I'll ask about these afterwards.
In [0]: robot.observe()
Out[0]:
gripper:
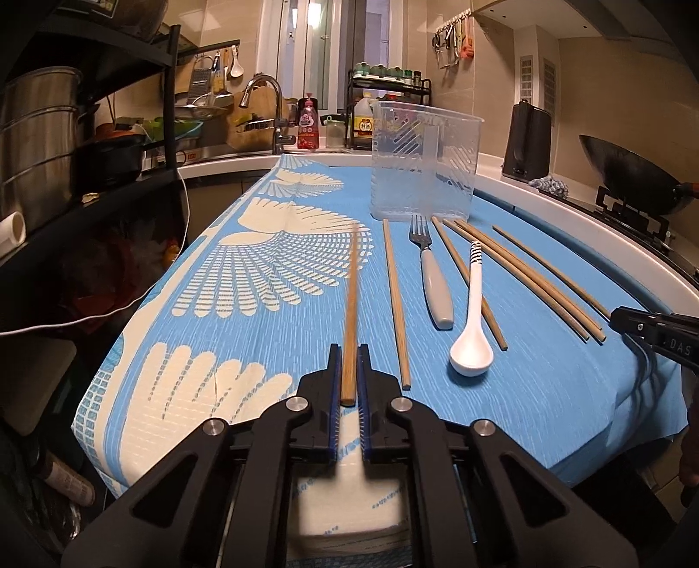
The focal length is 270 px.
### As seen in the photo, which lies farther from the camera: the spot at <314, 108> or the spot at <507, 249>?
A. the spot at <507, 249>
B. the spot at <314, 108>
B

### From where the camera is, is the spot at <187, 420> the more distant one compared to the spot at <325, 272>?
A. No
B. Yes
A

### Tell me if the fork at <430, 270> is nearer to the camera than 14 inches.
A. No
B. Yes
B

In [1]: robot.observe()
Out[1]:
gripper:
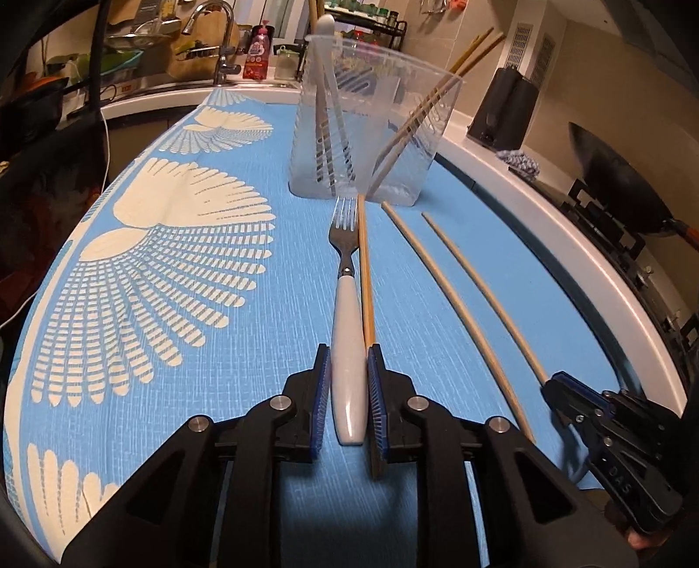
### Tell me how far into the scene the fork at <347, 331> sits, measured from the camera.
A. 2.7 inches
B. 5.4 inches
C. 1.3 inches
B

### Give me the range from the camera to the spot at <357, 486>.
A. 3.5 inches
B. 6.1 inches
A

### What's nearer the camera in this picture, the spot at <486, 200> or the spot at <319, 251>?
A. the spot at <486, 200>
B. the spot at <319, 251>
B

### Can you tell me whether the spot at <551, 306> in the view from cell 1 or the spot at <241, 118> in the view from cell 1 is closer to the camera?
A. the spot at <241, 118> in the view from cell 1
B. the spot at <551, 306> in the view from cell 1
B

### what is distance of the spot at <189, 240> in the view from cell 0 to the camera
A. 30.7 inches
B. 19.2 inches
A

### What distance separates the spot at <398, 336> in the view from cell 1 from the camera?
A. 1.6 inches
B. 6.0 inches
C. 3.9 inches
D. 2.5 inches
B

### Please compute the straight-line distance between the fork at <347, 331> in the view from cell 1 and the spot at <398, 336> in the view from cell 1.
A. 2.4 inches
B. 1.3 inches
B

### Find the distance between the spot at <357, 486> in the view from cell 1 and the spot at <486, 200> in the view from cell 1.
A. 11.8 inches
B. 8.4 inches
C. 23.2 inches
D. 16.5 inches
D

